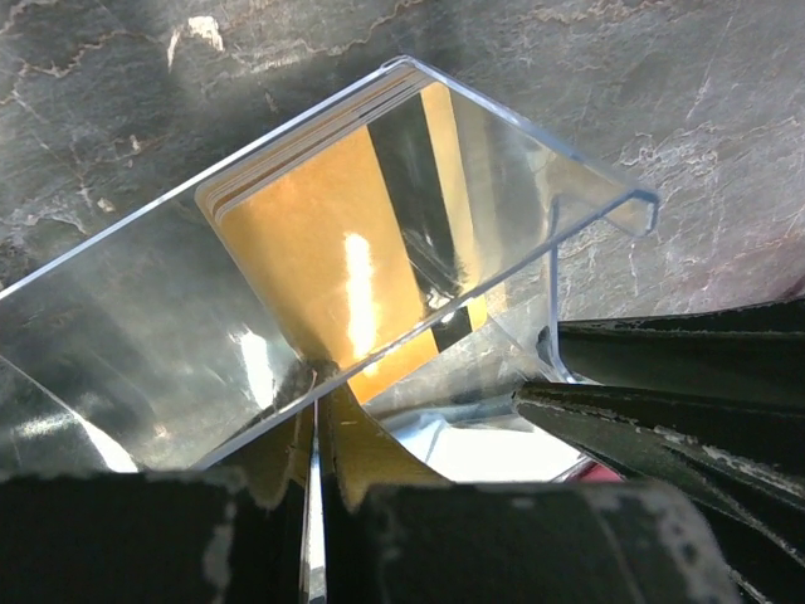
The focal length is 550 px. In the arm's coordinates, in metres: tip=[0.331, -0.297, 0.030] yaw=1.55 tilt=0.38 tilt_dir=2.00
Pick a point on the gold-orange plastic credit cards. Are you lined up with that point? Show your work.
Gold-orange plastic credit cards: pixel (323, 252)
Where the gripper would land: (294, 324)
Error right in the image ≈ 0.003 m
Error up in the image ≈ 0.038 m
Image right, in the arm's axes = (cos(yaw), sin(yaw)) = (cos(1.55), sin(1.55)) = (0.021, 1.000)
Image up, in the arm's axes = (-sin(yaw), cos(yaw)) = (-1.000, 0.021)
Move = error right × image right + error up × image up = 0.003 × (0.021, 1.000) + 0.038 × (-1.000, 0.021) = (-0.038, 0.004) m
New position = tip + move = (0.331, -0.297) + (-0.038, 0.004) = (0.293, -0.293) m
Length of the move = √((-0.038)² + 0.004²) = 0.038 m
Lined up (within 0.02 m)? 0.038 ≥ 0.02, so no
